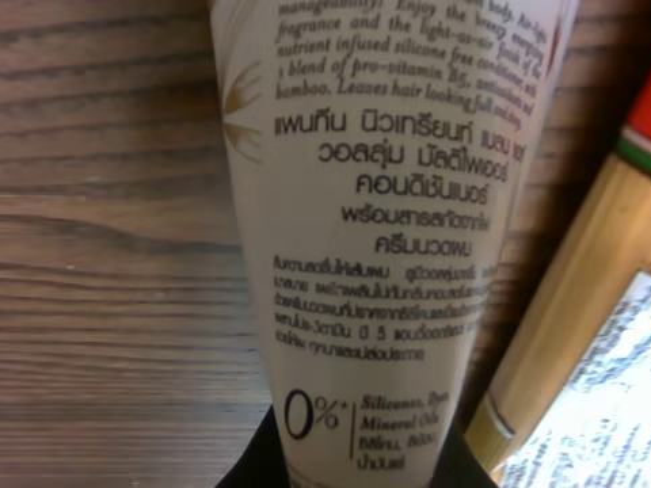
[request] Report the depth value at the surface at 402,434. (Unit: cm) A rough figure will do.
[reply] 6 cm
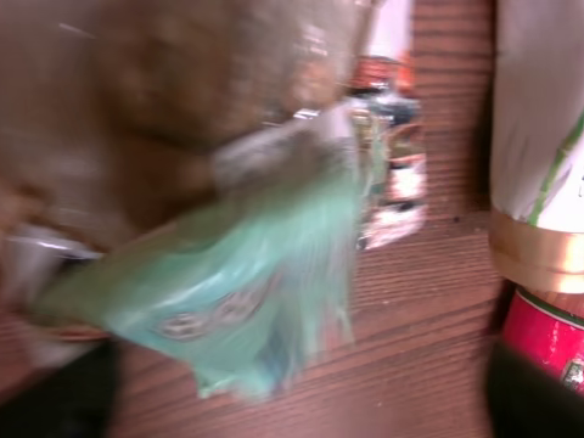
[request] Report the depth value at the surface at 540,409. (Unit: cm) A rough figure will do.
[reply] 6 cm
